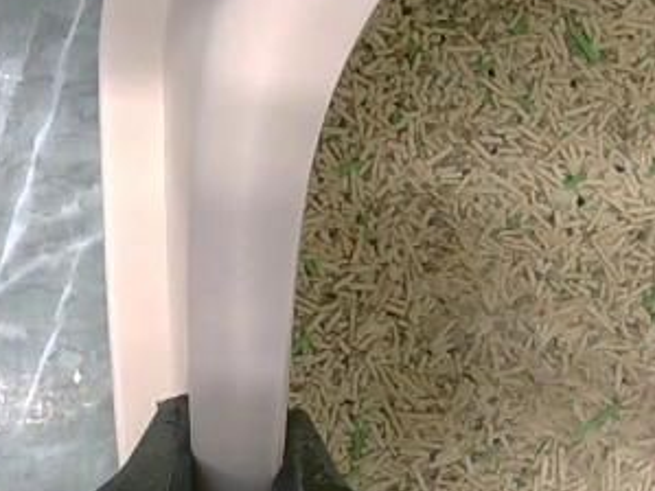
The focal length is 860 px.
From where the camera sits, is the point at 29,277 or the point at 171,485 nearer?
the point at 171,485

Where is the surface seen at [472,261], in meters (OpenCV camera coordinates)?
(0.042, 0.005, 0.255)

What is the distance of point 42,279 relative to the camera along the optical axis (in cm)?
24.6

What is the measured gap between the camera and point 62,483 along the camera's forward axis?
0.253m

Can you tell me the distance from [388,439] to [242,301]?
0.491 ft

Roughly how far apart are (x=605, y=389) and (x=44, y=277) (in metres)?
0.171

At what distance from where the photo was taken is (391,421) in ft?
0.834

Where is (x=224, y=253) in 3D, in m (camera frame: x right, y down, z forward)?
(-0.014, 0.001, 0.116)

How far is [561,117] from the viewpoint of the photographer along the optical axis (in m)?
0.255

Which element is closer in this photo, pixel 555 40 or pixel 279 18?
pixel 279 18

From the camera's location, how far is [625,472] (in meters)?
0.265

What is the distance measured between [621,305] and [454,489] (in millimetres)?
75

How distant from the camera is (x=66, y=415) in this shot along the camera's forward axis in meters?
0.251

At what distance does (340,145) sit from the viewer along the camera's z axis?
9.77 inches

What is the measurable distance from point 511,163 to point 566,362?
6.2 cm

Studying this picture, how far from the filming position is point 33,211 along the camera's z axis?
244mm

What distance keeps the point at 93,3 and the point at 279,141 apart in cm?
15.2

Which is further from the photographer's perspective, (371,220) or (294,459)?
(371,220)

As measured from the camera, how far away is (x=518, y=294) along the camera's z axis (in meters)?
0.257

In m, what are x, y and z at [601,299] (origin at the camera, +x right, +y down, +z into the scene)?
(0.082, 0.016, 0.260)

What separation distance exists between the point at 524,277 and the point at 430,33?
0.075 meters
